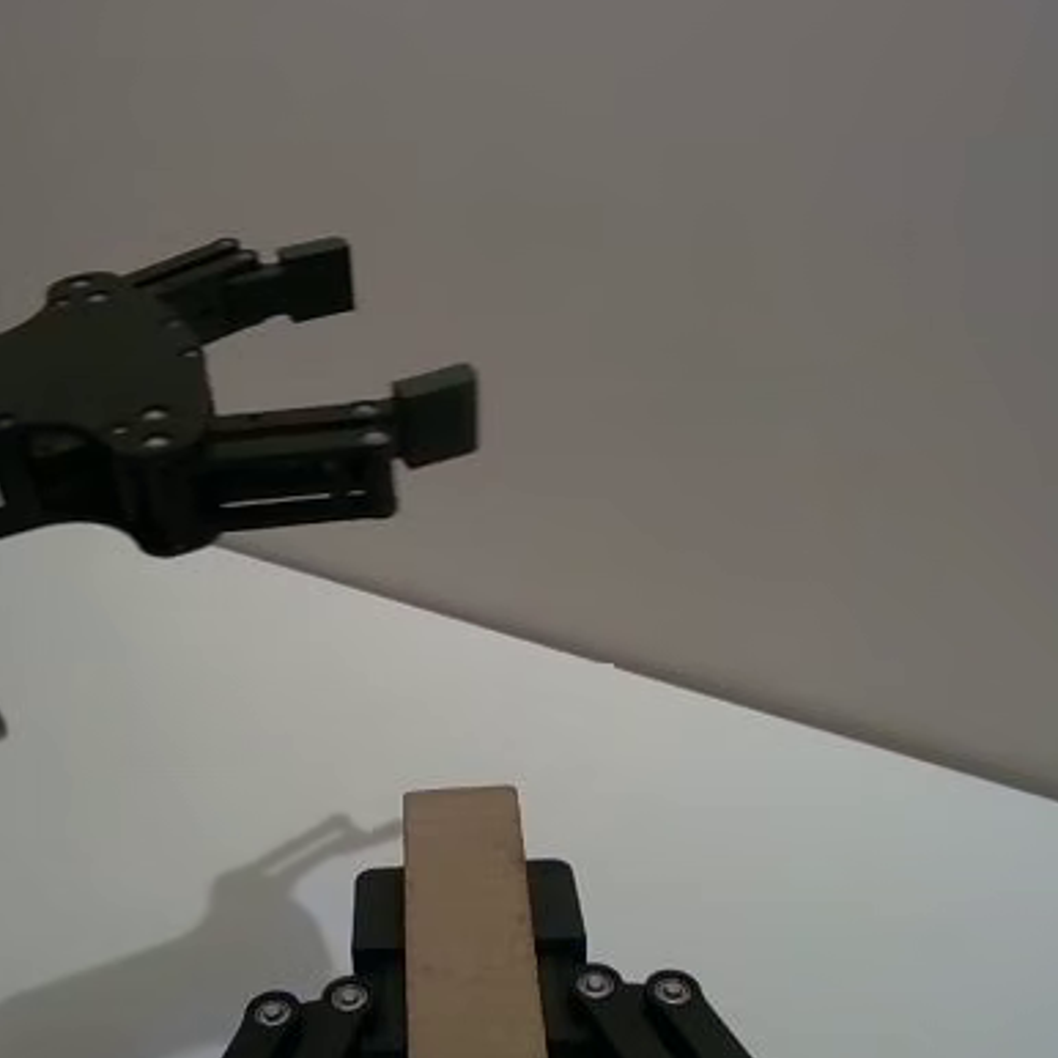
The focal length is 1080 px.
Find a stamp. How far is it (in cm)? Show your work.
Location: (472, 927)
Opposite edges: (406, 957), (534, 950)
Size in the image = √((534 - 406)² + (957 - 950)²) = 128 px
Physical size ≈ 1.7 cm
Distance = focal length × physical size / size in the image = 1080 × 1.7 / 128 = 14.3 cm
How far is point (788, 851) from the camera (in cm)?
40.3
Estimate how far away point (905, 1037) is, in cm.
32.7
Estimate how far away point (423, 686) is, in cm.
52.0
